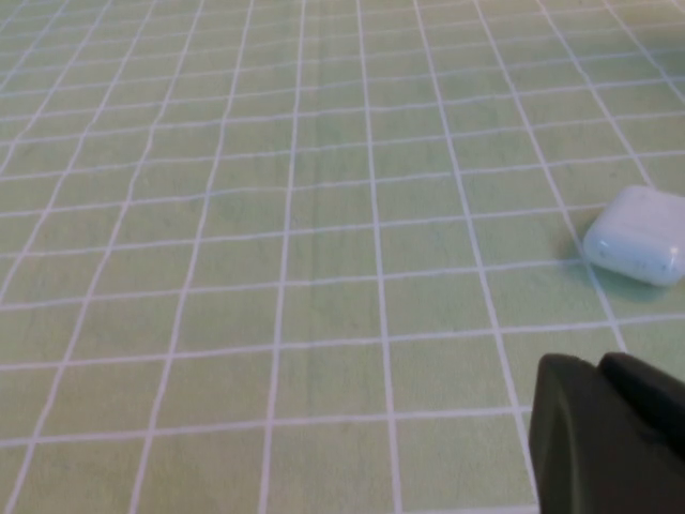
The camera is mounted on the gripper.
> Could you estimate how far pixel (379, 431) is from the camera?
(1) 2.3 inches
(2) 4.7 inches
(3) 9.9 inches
3
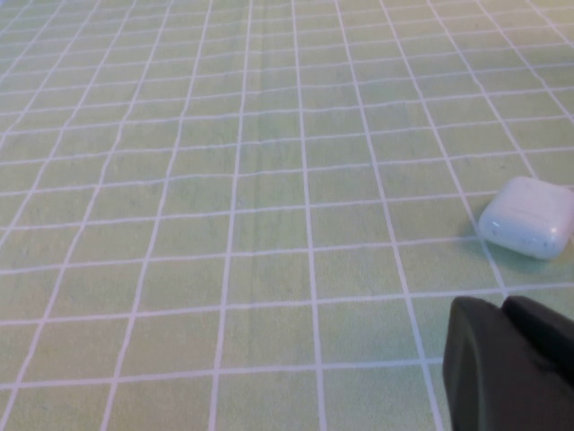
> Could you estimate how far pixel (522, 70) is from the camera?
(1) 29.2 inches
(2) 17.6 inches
2
